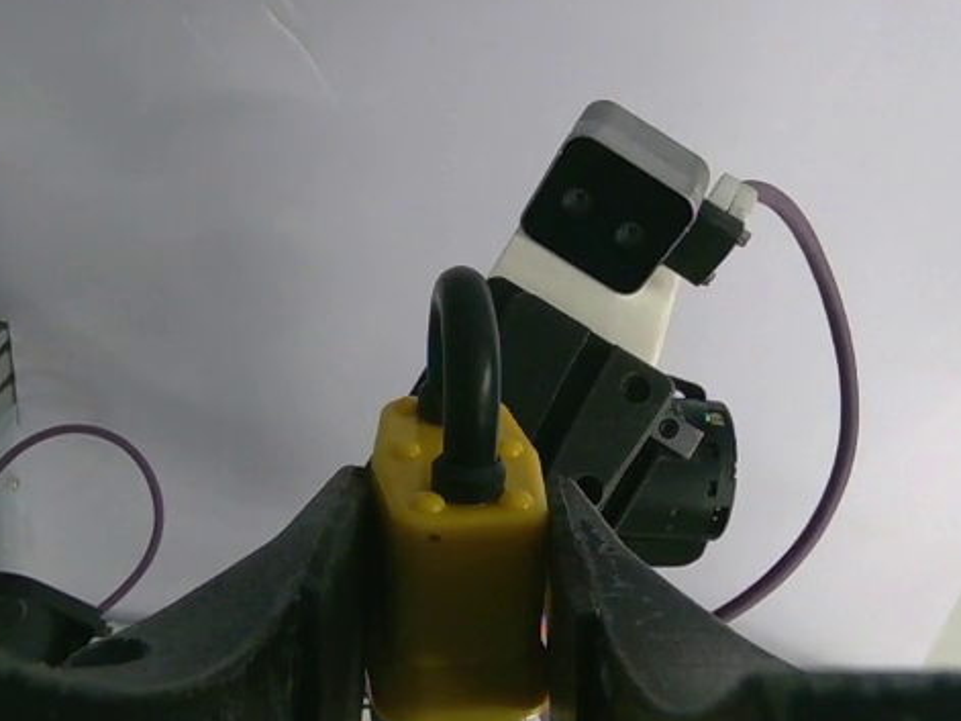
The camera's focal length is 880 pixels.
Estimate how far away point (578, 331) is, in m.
0.242
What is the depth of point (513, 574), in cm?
12.2
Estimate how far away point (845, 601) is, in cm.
84.1
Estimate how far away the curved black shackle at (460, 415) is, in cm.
13.1
